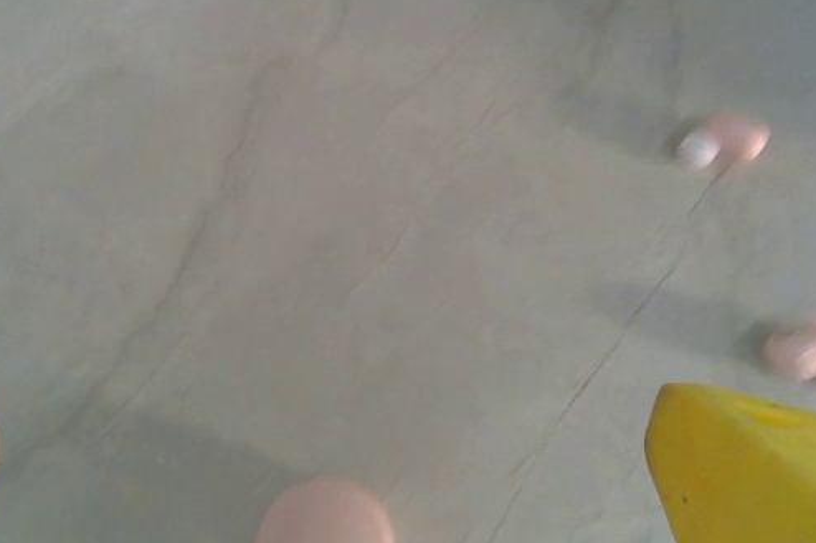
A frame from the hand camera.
Input: Let's figure out how wide the pink earbud is. Answer in centimetres. Round it. Leave out the unit.
Output: 2
Input: Looking at this photo, what's the depth of the marbled table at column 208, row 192? Answer in centimetres. Round it. Leave out the unit.
Output: 27
Input: Report the point-to-point distance between the marbled table and the pink case at column 324, row 530. Answer in centimetres. Round it. Leave out the unit.
Output: 14
